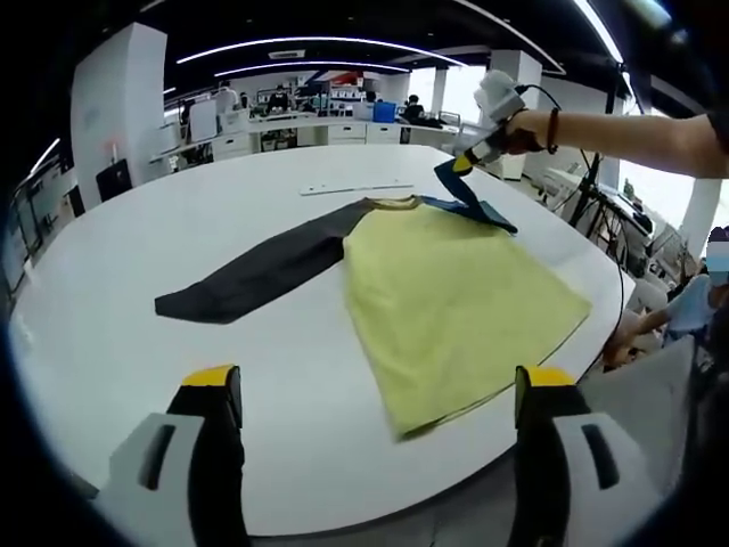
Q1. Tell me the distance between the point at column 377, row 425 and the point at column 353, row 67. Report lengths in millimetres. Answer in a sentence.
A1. They're about 7054 millimeters apart.

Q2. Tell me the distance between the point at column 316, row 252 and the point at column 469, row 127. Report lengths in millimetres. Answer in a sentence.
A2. They're about 3112 millimeters apart.

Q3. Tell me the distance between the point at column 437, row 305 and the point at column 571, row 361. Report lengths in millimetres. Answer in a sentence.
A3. They're about 203 millimeters apart.

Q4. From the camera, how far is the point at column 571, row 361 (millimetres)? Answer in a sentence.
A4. Its depth is about 216 millimeters.

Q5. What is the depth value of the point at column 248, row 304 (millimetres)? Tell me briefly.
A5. 266 millimeters, roughly.

